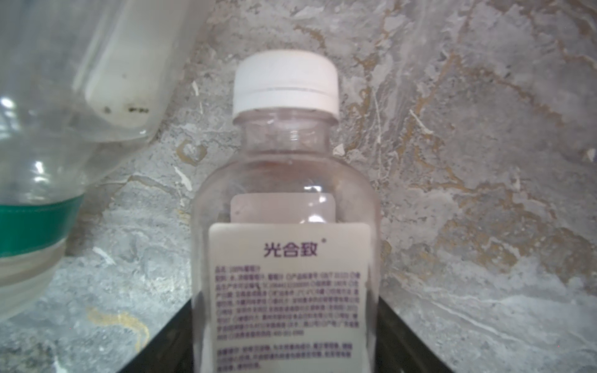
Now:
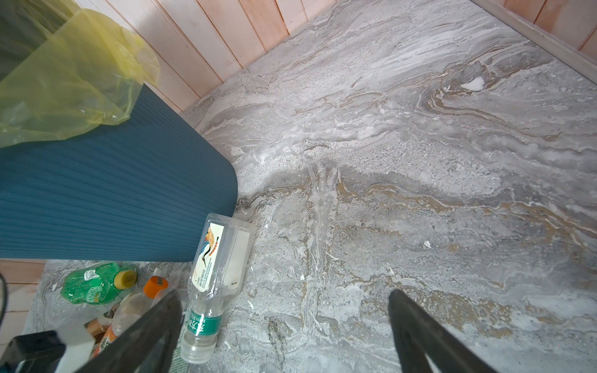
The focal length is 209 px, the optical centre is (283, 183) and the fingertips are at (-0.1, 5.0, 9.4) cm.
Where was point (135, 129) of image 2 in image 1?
out of view
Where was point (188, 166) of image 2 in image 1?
out of view
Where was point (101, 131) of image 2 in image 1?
out of view
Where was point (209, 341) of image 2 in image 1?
[30, 263]
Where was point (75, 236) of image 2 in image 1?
out of view
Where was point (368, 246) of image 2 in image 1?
[499, 125]
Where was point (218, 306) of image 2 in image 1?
[69, 169]
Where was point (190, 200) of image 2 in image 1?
out of view
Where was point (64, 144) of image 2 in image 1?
out of view
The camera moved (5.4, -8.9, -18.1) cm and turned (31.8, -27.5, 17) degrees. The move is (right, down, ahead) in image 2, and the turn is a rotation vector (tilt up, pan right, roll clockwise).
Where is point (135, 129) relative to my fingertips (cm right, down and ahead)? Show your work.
Match in image 1: out of view, so can't triangulate
Depth ~ 20.1 cm
Right of the camera ~ -14.2 cm
Down from the camera ~ -4.8 cm
Offset = (right, down, depth) - fingertips = (-14.2, -4.8, 20.1) - (-0.1, 5.0, 9.4) = (-14.1, -9.8, 10.7) cm
Would closing now pinch that exact spot? no
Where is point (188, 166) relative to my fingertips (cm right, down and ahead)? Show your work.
Match in image 1: out of view, so can't triangulate
Depth ~ 26.6 cm
Right of the camera ~ -12.1 cm
Down from the camera ~ -2.0 cm
Offset = (right, down, depth) - fingertips = (-12.1, -2.0, 26.6) - (-0.1, 5.0, 9.4) = (-12.0, -7.0, 17.2) cm
Would closing now pinch that exact spot? no
